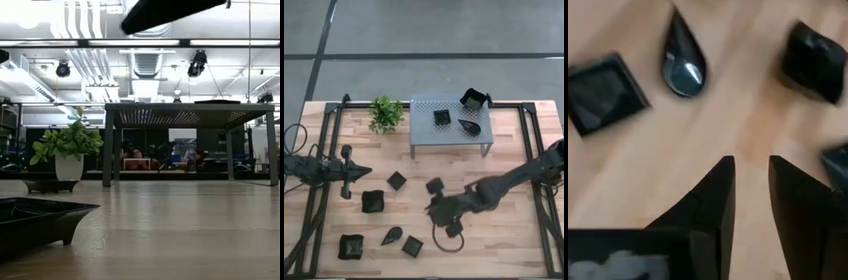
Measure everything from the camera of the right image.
Q: How much jaw opening does the teardrop located at (683, 56) require?
A: around 3.5 centimeters
Q: How long is the teardrop located at (683, 56) from one end to the other?
A: around 7.8 centimeters
Q: For this image, determine the depth of the teardrop located at (683, 56).
A: around 27.3 centimeters
